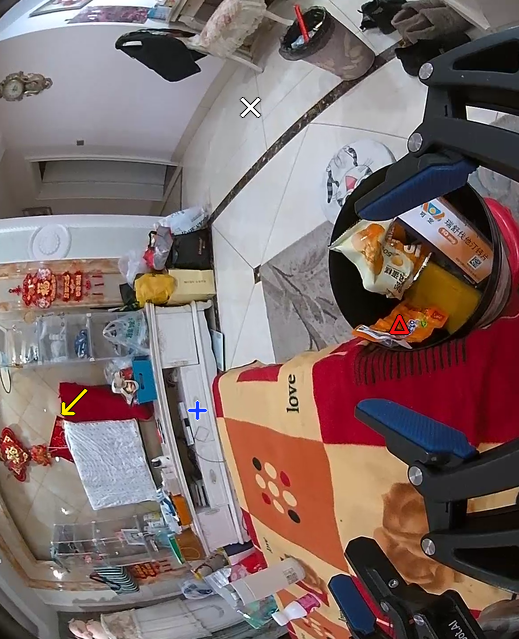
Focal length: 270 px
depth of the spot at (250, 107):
1412 mm
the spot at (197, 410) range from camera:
1744 mm
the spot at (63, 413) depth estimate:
1560 mm
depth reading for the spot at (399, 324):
288 mm
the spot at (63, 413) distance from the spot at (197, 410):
1070 mm
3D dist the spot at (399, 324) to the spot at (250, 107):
1810 mm
